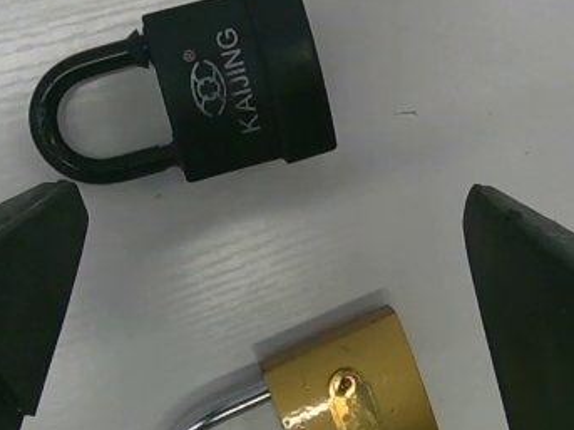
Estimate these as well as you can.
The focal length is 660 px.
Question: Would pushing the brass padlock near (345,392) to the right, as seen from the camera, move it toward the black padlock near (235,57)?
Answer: no

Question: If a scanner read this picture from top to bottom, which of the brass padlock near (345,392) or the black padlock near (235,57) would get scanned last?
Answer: the brass padlock

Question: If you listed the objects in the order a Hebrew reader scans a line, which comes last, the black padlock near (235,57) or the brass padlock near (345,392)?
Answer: the black padlock

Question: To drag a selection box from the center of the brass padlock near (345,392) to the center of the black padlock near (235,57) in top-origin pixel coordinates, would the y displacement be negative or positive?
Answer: negative

